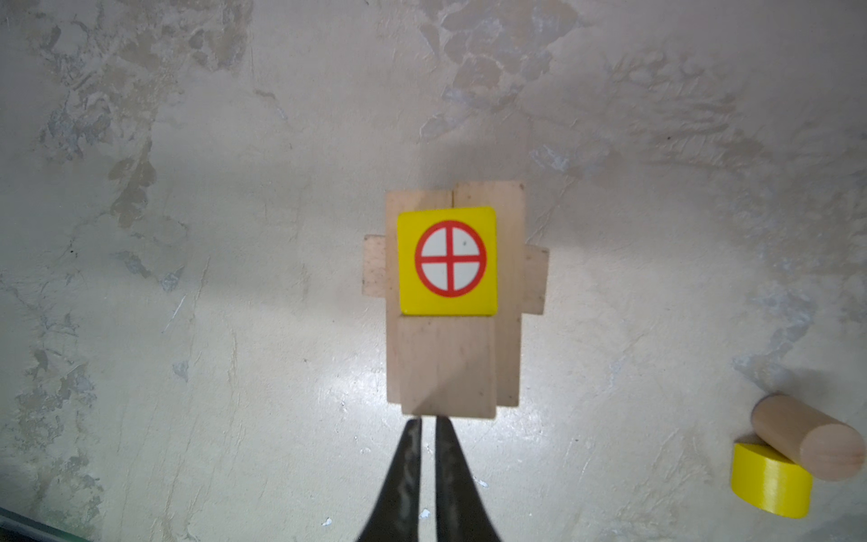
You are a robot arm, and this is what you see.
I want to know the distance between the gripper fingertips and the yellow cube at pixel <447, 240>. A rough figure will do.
About 0.06 m

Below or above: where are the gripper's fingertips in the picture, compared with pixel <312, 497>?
Above

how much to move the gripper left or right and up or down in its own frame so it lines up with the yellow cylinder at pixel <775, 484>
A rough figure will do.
Right 0.20 m and down 0.09 m

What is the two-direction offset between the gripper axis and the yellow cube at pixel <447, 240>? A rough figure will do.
Right 0.01 m and up 0.05 m

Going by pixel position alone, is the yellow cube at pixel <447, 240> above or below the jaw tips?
Above

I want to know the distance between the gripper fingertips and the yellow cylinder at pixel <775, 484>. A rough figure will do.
About 0.22 m

